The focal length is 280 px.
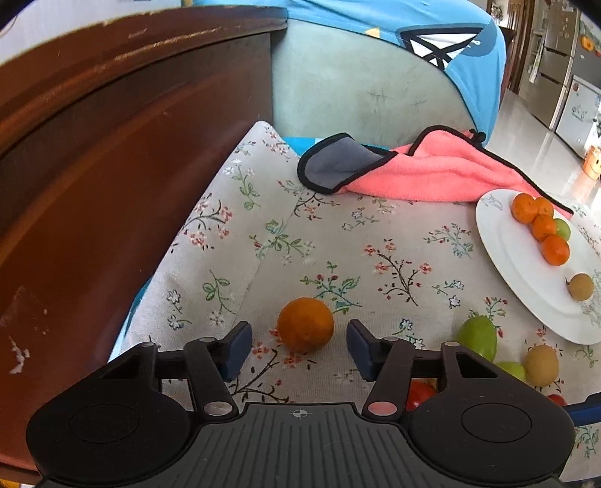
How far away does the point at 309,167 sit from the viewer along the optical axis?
27.5cm

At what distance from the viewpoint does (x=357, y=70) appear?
28.9 cm

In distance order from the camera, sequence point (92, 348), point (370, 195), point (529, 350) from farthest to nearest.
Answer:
point (370, 195), point (529, 350), point (92, 348)

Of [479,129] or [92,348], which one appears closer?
[92,348]

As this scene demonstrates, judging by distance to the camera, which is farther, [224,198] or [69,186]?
[224,198]

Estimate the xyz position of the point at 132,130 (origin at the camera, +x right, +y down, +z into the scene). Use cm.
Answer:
(-9.0, -6.9, 11.8)

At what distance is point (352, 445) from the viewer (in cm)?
4.8

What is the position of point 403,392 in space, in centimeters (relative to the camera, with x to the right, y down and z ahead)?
(2.7, 3.5, 6.5)

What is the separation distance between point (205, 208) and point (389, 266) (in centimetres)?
14.0

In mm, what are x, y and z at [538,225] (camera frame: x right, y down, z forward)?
(249, -36, 214)

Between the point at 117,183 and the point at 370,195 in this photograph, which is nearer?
the point at 117,183

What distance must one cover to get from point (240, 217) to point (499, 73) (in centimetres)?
37.2

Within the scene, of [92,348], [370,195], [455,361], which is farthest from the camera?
[370,195]

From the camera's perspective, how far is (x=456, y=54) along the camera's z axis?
232 mm

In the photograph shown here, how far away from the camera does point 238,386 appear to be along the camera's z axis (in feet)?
0.48

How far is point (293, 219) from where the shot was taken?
0.24 m

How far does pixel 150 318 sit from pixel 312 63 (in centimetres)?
34.0

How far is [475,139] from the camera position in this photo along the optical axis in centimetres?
25.6

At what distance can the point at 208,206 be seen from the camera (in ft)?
0.62

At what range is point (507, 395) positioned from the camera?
2.10 inches

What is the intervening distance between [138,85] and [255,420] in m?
0.16

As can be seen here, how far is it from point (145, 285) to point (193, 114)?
123mm

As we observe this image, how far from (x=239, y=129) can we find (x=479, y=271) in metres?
0.26
